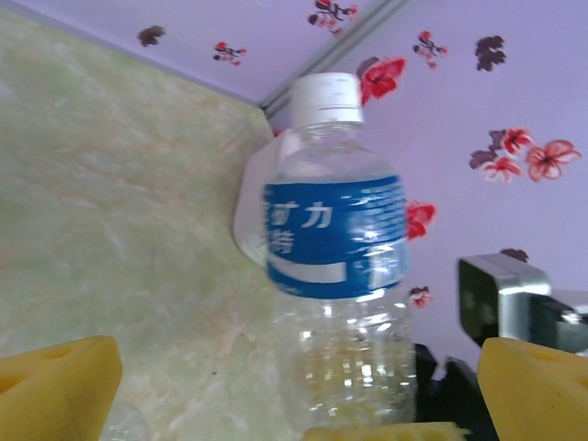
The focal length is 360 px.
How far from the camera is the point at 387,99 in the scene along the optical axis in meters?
0.677

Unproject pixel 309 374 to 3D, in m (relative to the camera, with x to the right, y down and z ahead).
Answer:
(0.006, 0.066, 0.154)

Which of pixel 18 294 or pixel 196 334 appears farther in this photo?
pixel 196 334

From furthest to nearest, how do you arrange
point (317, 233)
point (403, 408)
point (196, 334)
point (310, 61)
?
point (310, 61), point (196, 334), point (403, 408), point (317, 233)

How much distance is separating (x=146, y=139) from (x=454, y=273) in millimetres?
526

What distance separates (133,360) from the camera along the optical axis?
0.310 m

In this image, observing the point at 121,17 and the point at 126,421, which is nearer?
the point at 126,421

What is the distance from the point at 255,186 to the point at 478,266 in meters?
0.371

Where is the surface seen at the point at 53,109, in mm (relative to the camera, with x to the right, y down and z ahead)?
(-248, -114, 369)

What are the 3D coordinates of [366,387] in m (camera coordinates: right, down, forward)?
(0.031, 0.072, 0.155)

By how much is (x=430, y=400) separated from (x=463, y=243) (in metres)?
0.467

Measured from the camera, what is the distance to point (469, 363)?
604 mm

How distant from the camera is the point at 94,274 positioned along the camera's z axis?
32.0 cm

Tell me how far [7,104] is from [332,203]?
0.360m

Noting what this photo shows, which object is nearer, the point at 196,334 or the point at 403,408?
the point at 403,408

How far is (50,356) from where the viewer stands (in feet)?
0.253

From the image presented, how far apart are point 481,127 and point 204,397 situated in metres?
0.569

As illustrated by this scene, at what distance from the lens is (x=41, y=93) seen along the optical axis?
36.8 cm

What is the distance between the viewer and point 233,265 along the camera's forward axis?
0.464 m

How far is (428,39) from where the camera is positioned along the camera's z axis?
0.634 metres

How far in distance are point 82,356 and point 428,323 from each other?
25.47 inches

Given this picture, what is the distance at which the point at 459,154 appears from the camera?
61.1 cm

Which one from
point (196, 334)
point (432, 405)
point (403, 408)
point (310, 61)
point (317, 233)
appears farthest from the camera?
point (310, 61)
